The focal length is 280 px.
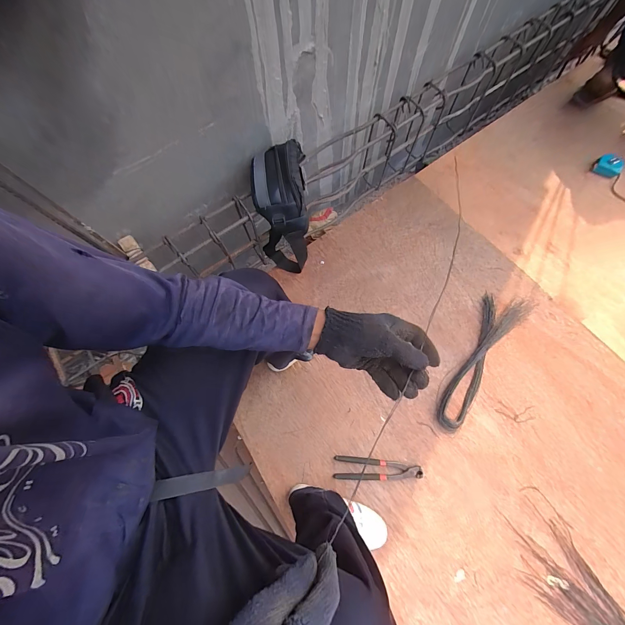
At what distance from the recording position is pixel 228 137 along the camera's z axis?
27.55 inches

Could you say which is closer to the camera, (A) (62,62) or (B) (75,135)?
(A) (62,62)

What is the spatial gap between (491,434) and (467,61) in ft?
4.080

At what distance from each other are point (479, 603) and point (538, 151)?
1491 millimetres

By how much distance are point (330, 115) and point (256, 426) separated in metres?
0.962

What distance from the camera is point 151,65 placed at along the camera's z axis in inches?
22.05

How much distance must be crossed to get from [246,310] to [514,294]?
911mm

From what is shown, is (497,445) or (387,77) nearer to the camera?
(497,445)

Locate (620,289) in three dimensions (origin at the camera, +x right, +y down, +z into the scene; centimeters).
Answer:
(98.9, -7.5, 91.2)

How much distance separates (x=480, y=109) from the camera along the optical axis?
3.720 ft

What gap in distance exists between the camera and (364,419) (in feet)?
2.621

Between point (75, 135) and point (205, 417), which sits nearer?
point (205, 417)

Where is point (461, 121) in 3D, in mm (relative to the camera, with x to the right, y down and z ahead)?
(597, -766, 1137)

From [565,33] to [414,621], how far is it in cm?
206.5

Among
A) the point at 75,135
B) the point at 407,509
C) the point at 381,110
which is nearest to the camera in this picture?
the point at 75,135

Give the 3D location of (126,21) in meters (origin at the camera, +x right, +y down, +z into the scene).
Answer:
(-0.319, -0.498, 0.485)

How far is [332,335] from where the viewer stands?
1.147 feet

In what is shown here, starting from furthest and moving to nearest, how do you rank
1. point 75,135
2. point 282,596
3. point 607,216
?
1. point 607,216
2. point 75,135
3. point 282,596

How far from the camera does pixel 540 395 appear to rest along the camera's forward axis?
805 mm

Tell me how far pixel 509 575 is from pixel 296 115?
126.3cm

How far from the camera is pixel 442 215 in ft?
3.308

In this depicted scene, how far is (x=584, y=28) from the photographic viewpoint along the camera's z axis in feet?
4.246

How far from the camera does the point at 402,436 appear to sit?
777mm
